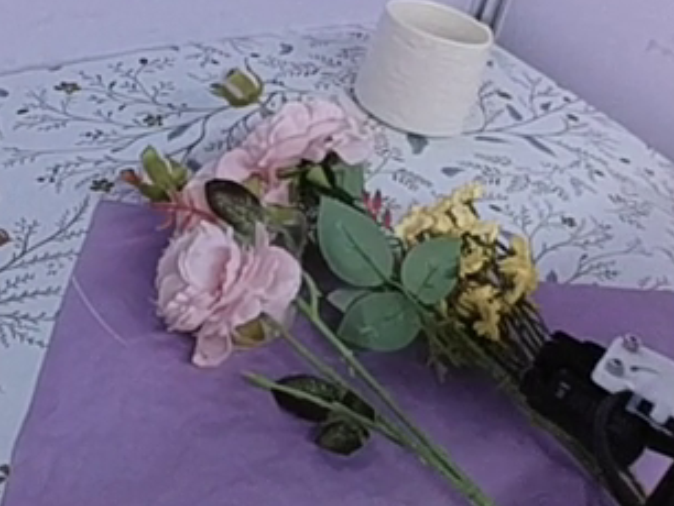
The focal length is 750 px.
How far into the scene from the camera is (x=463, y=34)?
1.998 feet

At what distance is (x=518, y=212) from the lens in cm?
54.9

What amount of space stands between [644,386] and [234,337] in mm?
198

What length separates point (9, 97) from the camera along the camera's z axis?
1.630 ft

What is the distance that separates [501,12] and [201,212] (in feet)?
2.04

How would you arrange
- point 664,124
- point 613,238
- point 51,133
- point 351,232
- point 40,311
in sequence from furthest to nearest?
point 664,124
point 613,238
point 51,133
point 351,232
point 40,311

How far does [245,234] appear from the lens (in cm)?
38.4

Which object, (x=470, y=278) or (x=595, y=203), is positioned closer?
(x=470, y=278)

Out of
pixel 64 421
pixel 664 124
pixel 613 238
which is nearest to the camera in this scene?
pixel 64 421

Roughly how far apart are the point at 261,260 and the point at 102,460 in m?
0.12

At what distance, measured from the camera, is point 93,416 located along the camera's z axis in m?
0.32

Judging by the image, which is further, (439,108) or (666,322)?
(439,108)

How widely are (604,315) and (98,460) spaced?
0.33 meters

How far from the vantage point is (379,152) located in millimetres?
563

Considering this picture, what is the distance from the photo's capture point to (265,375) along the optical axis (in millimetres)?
365

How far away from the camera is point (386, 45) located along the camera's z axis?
0.57 m

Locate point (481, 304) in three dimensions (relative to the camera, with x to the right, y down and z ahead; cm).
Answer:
(7.5, 2.7, 38.5)

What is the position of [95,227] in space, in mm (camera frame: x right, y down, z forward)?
(-138, -14, 416)

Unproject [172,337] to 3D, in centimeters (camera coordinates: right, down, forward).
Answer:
(-8.2, 4.3, 36.8)

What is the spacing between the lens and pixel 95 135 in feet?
1.60

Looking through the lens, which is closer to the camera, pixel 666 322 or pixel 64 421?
pixel 64 421

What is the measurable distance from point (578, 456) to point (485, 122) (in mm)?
365

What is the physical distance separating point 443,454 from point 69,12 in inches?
16.51
